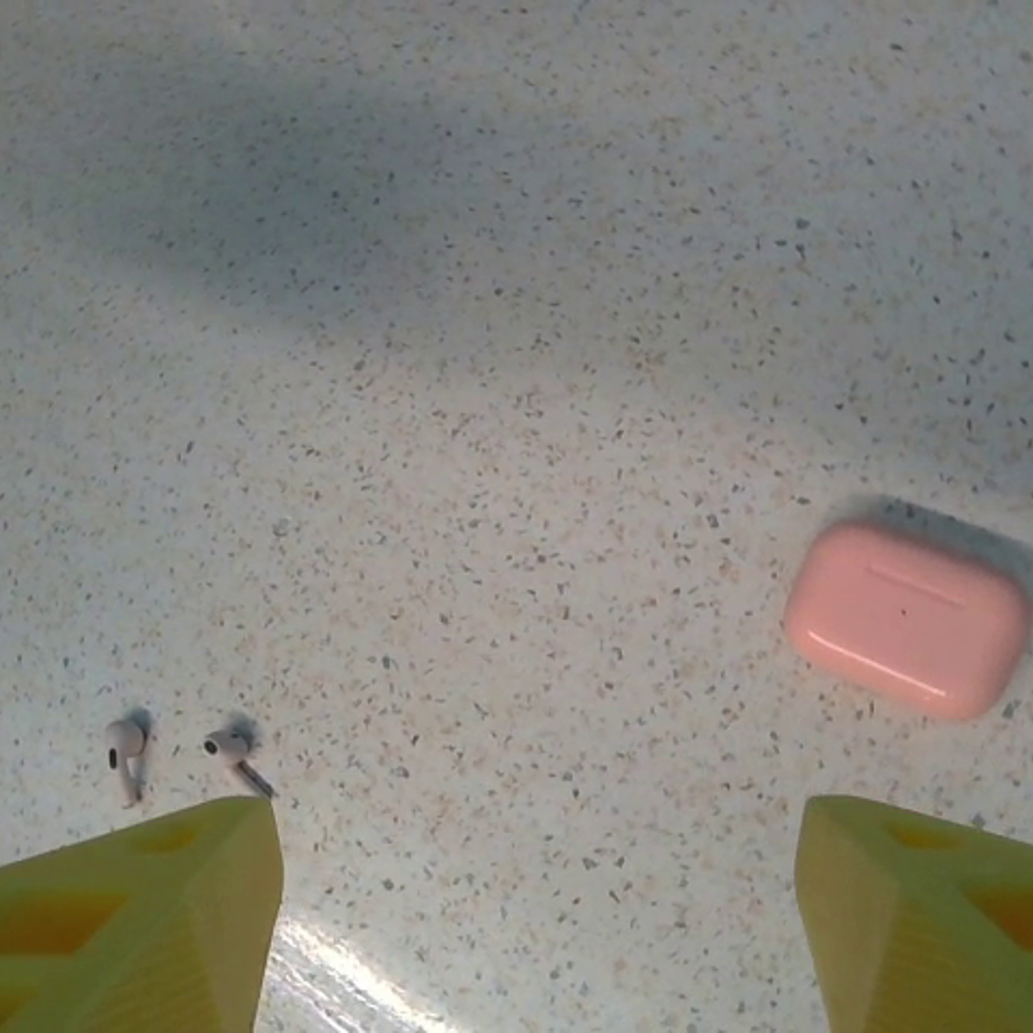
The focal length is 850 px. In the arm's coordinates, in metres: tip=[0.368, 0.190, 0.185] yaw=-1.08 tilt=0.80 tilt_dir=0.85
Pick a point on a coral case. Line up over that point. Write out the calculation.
Coral case: pixel (911, 616)
Where the gripper would land: (731, 792)
Gap right in the image ≈ 0.053 m
Gap up in the image ≈ 0.046 m
Image right, in the arm's axes = (cos(yaw), sin(yaw)) = (cos(-1.08), sin(-1.08)) = (0.471, -0.882)
Image up, in the arm's axes = (-sin(yaw), cos(yaw)) = (0.882, 0.471)
Move = gap right · image right + gap up · image up = 0.053 · (0.471, -0.882) + 0.046 · (0.882, 0.471) = (0.066, -0.025) m
Target = tip + move = (0.368, 0.190) + (0.066, -0.025) = (0.434, 0.165) m
Length of the move = √(0.066² + (-0.025)²) = 0.071 m
Lined up already (within 0.02 m)? 0.071 ≥ 0.02, so no
